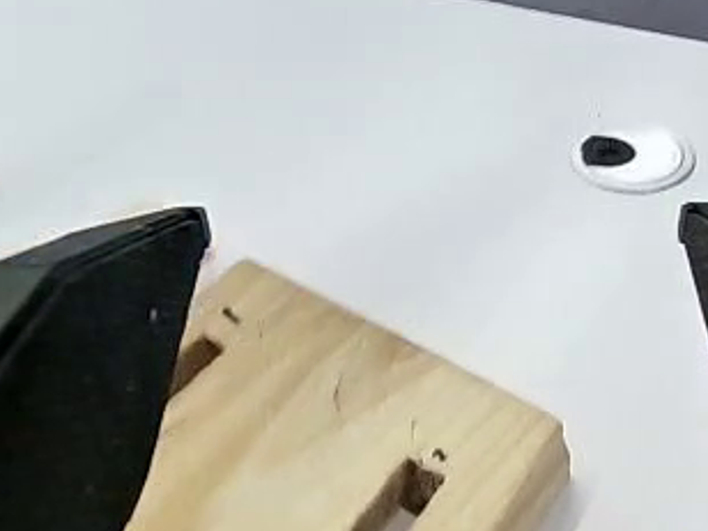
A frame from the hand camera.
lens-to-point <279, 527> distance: 0.187 m
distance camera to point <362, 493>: 0.189 m
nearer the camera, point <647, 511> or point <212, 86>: point <647, 511>
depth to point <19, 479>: 0.066 m
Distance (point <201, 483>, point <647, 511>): 0.123 m
